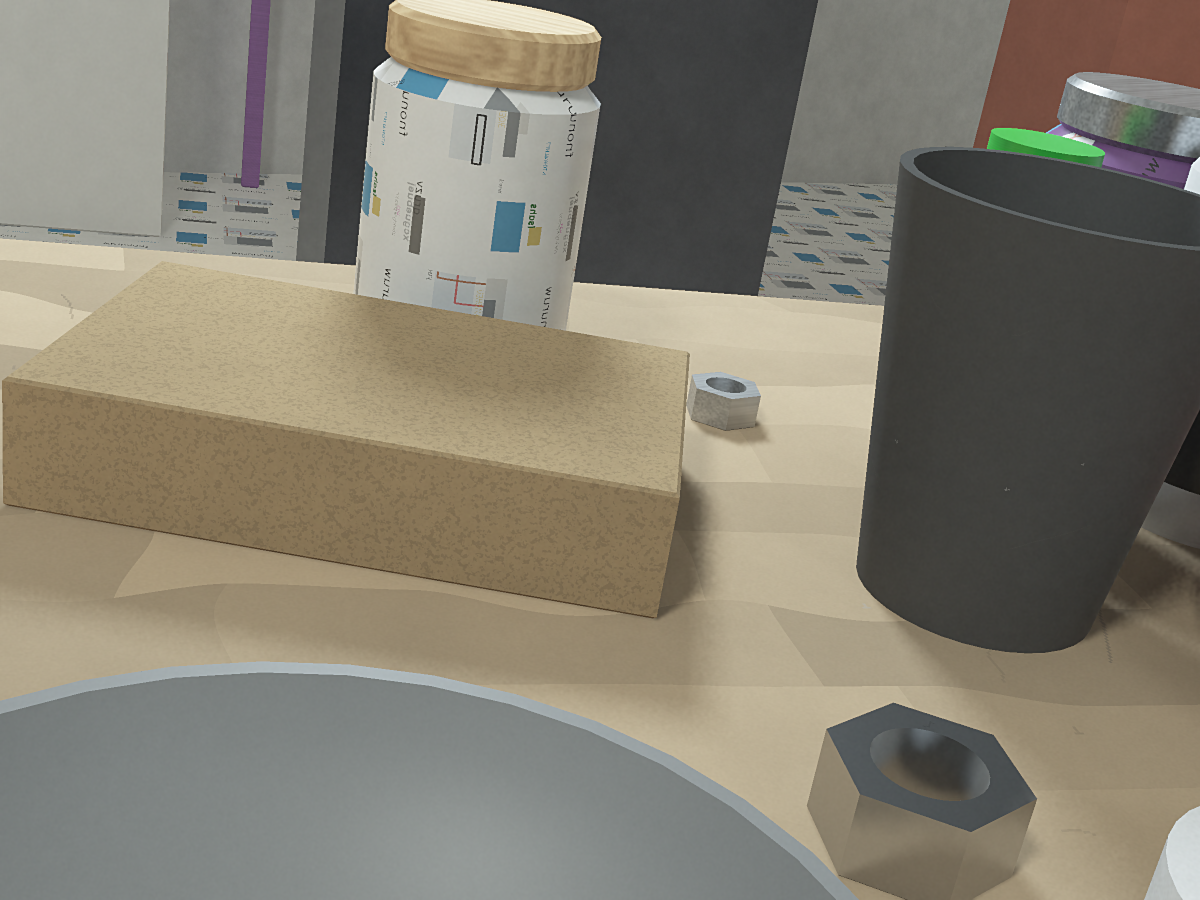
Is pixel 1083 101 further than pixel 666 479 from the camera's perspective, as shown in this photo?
Yes

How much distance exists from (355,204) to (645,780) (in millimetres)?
1202

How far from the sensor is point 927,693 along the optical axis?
309mm

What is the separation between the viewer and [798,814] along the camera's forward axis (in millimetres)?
264

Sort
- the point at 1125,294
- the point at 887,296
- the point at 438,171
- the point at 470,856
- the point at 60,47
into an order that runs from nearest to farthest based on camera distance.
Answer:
the point at 470,856 < the point at 1125,294 < the point at 887,296 < the point at 438,171 < the point at 60,47

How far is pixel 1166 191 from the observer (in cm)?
34.4

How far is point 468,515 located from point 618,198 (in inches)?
44.65

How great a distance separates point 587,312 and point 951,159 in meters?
0.188

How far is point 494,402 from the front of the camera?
13.35 inches

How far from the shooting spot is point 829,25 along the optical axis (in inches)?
149.56

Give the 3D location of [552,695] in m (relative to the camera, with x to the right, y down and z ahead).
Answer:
(-0.009, 0.048, 0.287)

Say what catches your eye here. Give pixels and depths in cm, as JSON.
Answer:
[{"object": "jar", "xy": [478, 160], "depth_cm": 38.8}, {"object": "nut", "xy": [723, 401], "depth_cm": 42.6}]

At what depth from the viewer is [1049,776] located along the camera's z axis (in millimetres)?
287

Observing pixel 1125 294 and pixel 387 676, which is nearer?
pixel 387 676

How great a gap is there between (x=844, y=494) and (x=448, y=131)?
14.3 centimetres

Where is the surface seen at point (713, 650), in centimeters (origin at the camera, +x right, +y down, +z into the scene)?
(2.4, 4.3, 31.2)

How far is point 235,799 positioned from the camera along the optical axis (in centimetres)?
21.4

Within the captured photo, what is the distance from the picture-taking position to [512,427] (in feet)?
1.074
